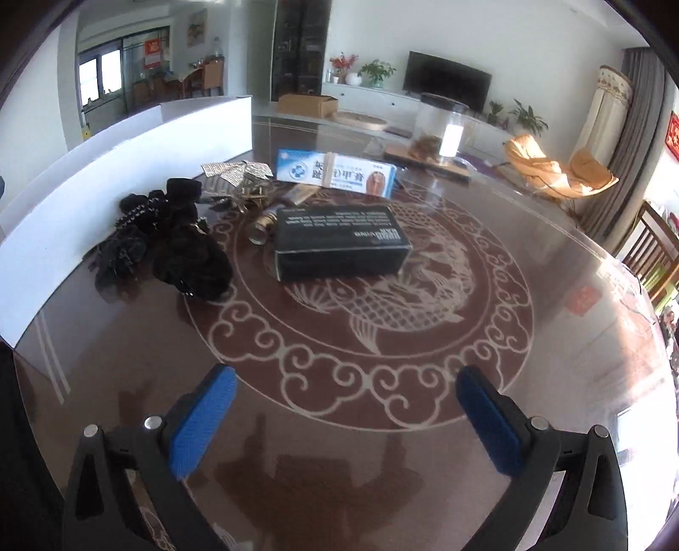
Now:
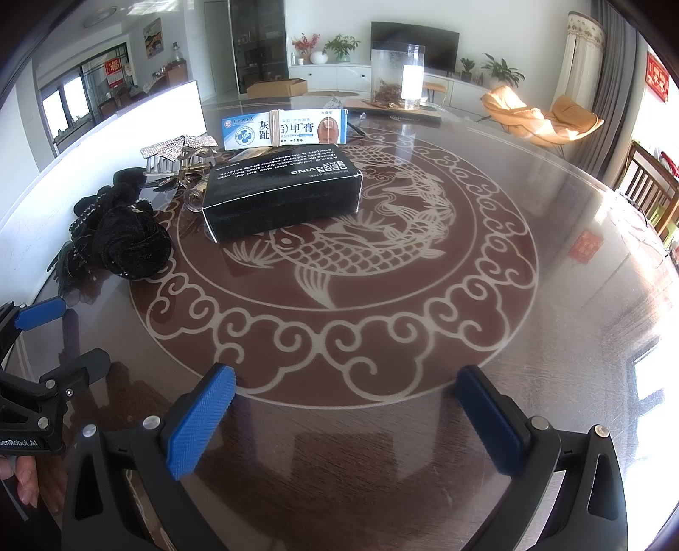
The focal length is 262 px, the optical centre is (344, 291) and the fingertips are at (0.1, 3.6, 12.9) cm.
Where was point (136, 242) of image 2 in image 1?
[205, 267]
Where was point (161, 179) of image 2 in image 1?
[215, 198]
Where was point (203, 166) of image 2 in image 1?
[261, 196]
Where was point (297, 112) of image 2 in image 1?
[351, 160]
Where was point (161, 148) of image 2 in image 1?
[224, 169]
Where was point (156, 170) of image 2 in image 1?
[212, 188]
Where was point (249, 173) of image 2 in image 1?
[316, 224]
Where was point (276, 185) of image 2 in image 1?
[343, 244]
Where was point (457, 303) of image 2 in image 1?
[468, 360]
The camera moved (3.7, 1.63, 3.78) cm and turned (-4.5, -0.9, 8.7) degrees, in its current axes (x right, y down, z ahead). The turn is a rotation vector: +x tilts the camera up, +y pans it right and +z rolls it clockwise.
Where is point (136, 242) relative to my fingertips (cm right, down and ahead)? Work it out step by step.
Same point in image 1: (205, 267)
Lens distortion: too large to triangulate
Depth by eye ≈ 12.6 cm
Right of the camera ≈ -13.3 cm
Down from the camera ≈ -3.1 cm
From the fingertips = (right, down, depth) - fingertips = (-13.3, -3.1, 12.6) - (0.1, 3.6, 12.9) = (-13.4, -6.7, -0.3) cm
Would closing now pinch that exact spot? no
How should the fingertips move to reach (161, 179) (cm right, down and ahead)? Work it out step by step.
Same point in image 1: (215, 198)
Lens distortion: too large to triangulate
Depth by eye ≈ 19.5 cm
Right of the camera ≈ -18.2 cm
Down from the camera ≈ -11.1 cm
From the fingertips = (right, down, depth) - fingertips = (-18.2, -11.1, 19.5) - (0.1, 3.6, 12.9) = (-18.3, -14.7, 6.6) cm
Would closing now pinch that exact spot? no
